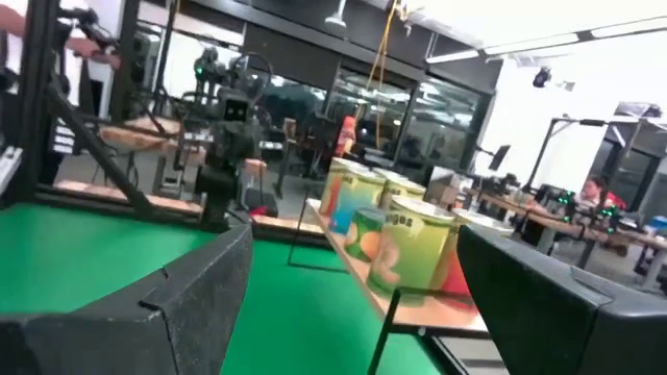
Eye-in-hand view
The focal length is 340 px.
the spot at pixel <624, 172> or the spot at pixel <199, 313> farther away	the spot at pixel <624, 172>
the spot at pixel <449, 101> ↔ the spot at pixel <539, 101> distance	1.2 meters
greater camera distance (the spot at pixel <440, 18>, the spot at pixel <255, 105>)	the spot at pixel <440, 18>
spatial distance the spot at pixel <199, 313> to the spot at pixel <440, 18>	5.4 meters
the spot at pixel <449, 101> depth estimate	5.0 meters
